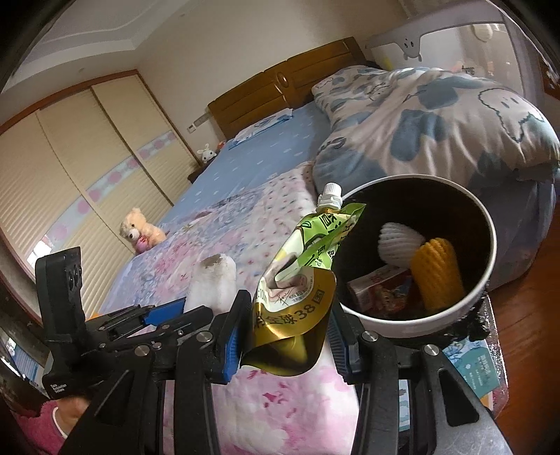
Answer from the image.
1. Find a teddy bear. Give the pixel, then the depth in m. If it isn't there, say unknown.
(140, 231), 0.68 m
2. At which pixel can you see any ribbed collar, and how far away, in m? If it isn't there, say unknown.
unknown
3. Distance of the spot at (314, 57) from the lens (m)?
1.54 m
